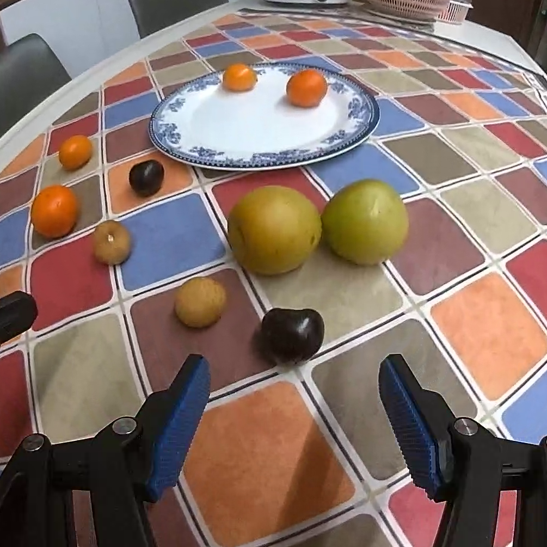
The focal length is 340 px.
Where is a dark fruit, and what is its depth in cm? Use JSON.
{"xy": [290, 336], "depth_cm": 14.9}
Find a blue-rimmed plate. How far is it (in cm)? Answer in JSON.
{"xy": [203, 124], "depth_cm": 28.6}
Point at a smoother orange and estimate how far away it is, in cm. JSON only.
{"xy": [51, 213], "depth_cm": 19.2}
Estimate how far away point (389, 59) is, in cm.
41.9
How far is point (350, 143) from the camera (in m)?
0.249
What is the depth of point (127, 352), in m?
0.164
